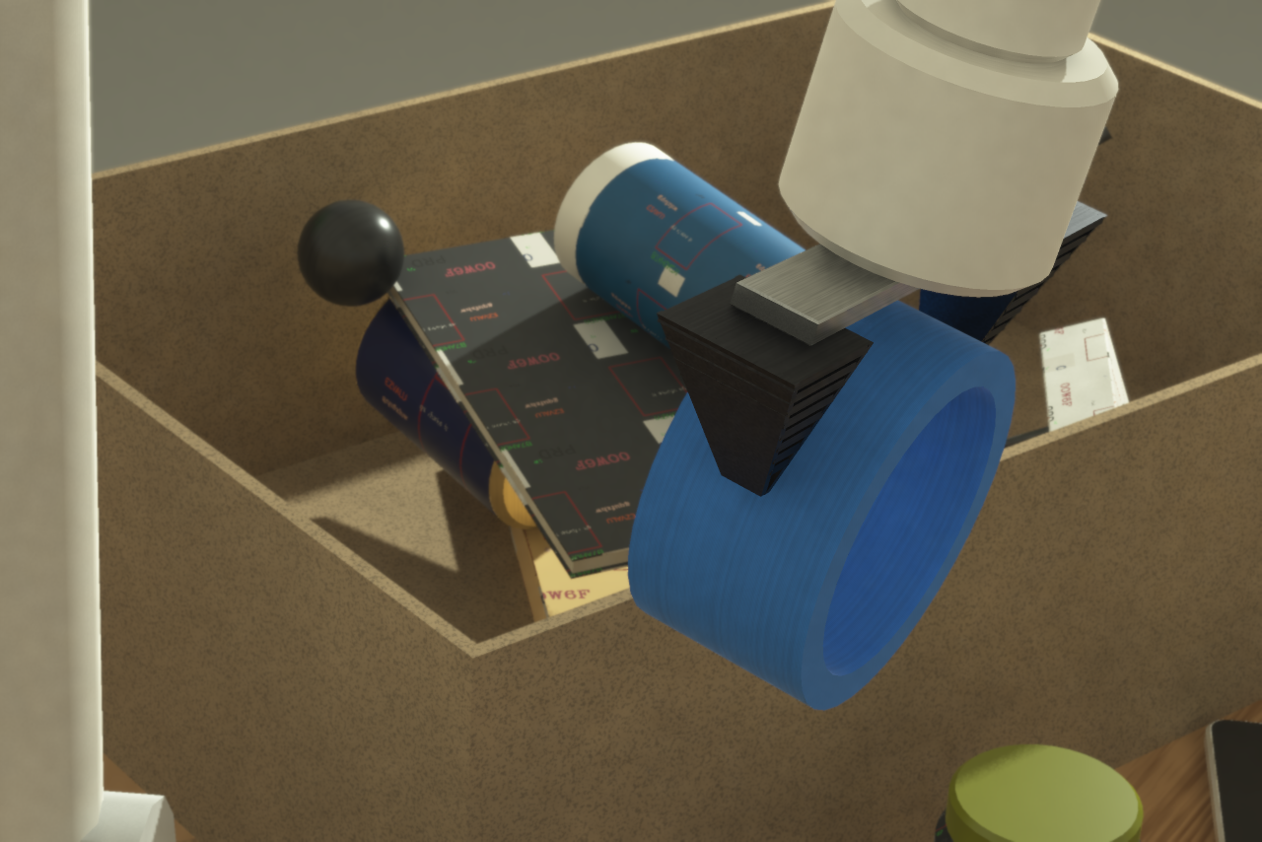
Operator: between the spot at <345, 243> and the spot at <246, 532> which is further from camera
Robot: The spot at <345, 243>
Operator: Is the ball at <350, 252> or is the spot at <1109, 419> the farther one from the camera?
Robot: The ball at <350, 252>
Operator: Give the depth of the spot at <281, 71> relative to the camera.
Robot: 396 cm
